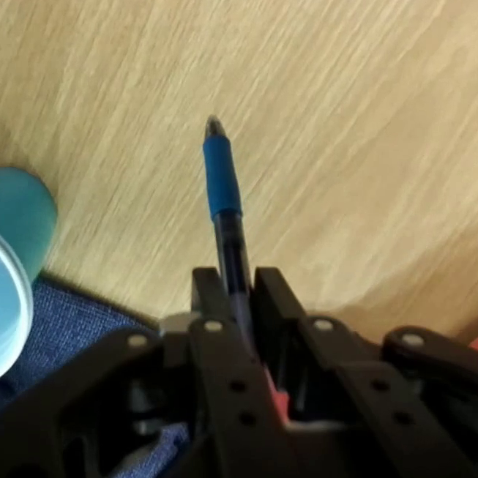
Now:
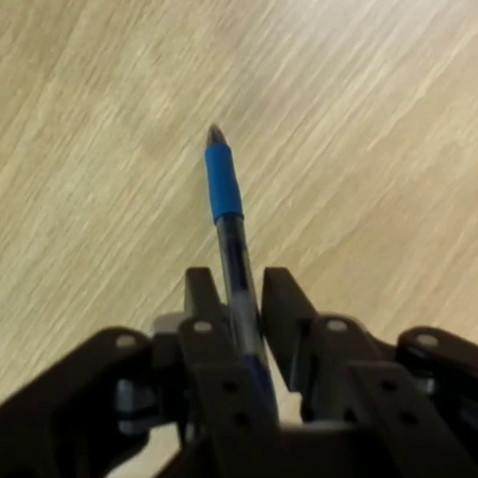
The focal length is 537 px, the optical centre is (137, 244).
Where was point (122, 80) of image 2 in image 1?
[203, 29]
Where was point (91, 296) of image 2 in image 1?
[192, 199]
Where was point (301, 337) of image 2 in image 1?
on the gripper
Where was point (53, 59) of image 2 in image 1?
[145, 19]
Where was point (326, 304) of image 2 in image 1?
[367, 179]
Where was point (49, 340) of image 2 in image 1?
[163, 235]
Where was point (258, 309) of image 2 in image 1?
moved
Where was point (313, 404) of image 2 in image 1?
on the gripper
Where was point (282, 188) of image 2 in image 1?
[333, 99]
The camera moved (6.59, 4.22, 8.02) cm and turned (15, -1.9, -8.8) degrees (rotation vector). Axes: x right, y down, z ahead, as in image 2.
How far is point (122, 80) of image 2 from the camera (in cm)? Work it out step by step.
In image 1: (203, 29)
Lens distortion: small
Corrected for the turn = (203, 29) rotated by (-15, 1.9, 8.8) degrees = (236, 192)
Shift in x = 236 - 122 = 114 px
Pixels from centre = 236 - 137 = 99 px
Depth = (focal length · move right - pixels from centre · move ahead) / shift = (537 · 6.59 - 99 · 8.02) / 114 = (3538.83 - 793.98) / 114 = 2744.85 / 114 = 24.1 cm
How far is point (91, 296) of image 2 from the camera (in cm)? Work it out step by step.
In image 1: (192, 199)
Lens distortion: small
Corrected for the turn = (192, 199) rotated by (-15, 1.9, 8.8) degrees = (206, 351)
Shift in x = 206 - 91 = 115 px
Pixels from centre = 206 - 137 = 69 px
Depth = (focal length · move right - pixels from centre · move ahead) / shift = (537 · 6.59 - 69 · 8.02) / 115 = (3538.83 - 553.38) / 115 = 2985.45 / 115 = 26.0 cm
